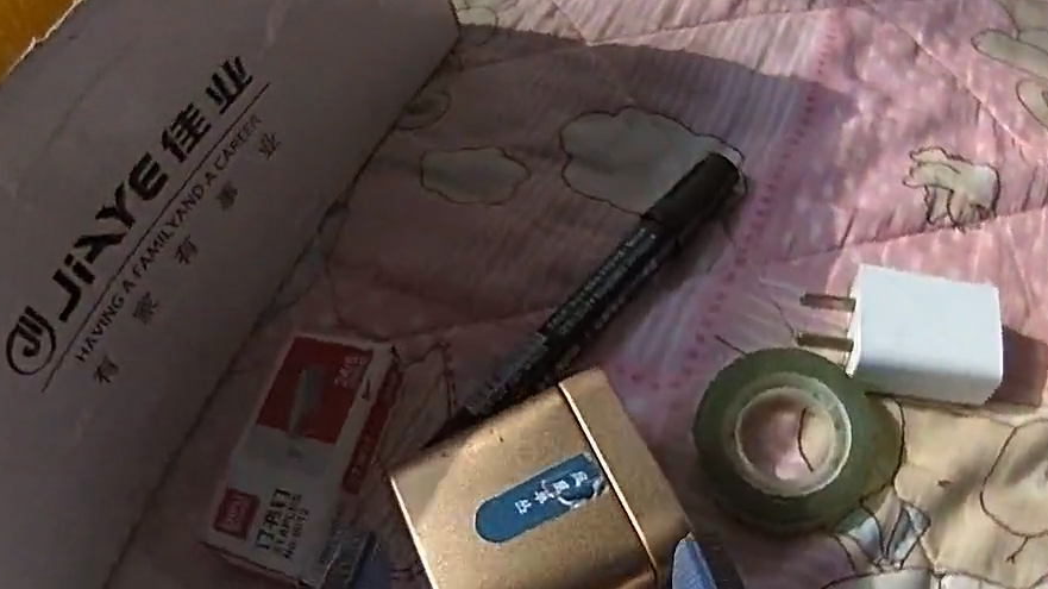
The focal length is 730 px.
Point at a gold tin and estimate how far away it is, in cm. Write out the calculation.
Location: (534, 512)
Endpoints: (430, 584), (658, 465)
Apparent span = √((658 - 430)² + (584 - 465)²) = 257 px
Real span ≈ 5.1 cm
Depth = focal length × real span / apparent span = 730 × 5.1 / 257 = 14.5 cm
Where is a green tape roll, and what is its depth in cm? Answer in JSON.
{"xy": [796, 452], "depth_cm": 18.3}
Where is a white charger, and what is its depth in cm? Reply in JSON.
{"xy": [933, 333], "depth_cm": 17.2}
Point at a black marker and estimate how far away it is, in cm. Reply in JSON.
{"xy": [617, 274], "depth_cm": 20.8}
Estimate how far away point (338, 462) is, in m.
0.19
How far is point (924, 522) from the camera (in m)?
0.17
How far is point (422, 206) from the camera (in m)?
0.25
